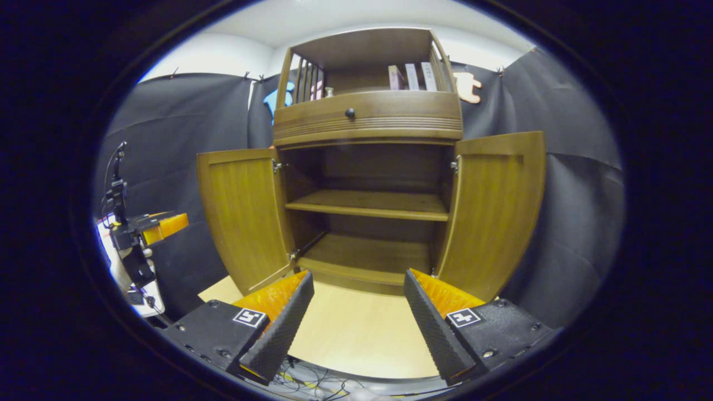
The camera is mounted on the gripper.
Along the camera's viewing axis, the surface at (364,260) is 0.714 meters out.
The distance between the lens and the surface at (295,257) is 0.692 meters.
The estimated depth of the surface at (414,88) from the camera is 0.531 meters.
